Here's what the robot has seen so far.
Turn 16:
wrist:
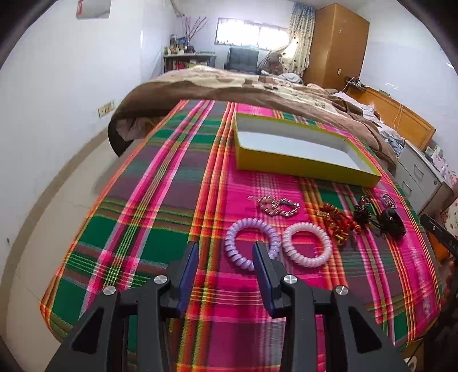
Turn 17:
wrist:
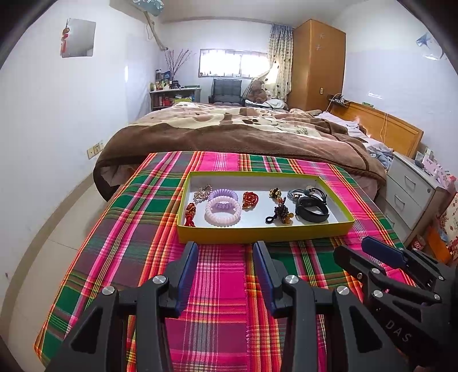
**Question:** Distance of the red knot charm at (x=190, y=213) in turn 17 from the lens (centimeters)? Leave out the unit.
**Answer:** 26.9

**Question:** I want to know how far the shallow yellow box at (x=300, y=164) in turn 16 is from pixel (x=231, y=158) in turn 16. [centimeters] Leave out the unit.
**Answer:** 9.9

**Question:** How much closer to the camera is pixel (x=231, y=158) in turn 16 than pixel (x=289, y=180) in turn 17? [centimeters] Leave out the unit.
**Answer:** 10.2

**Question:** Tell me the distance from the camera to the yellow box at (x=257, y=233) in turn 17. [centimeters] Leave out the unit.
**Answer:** 22.5

